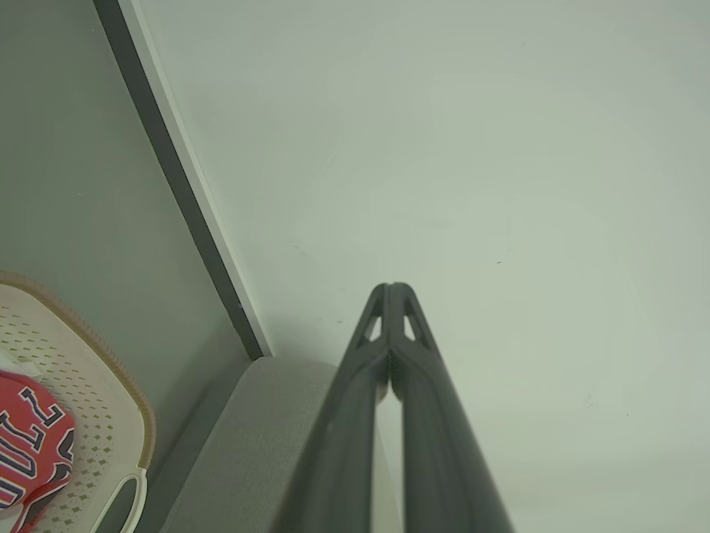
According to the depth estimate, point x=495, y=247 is 43.4 centimetres from the camera.
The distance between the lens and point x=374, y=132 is 41.3 centimetres.
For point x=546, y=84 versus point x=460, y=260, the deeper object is point x=460, y=260.
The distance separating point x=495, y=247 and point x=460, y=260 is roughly 4.6 centimetres.
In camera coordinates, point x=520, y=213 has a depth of 40.5 centimetres.
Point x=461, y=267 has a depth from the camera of 45.8 centimetres.
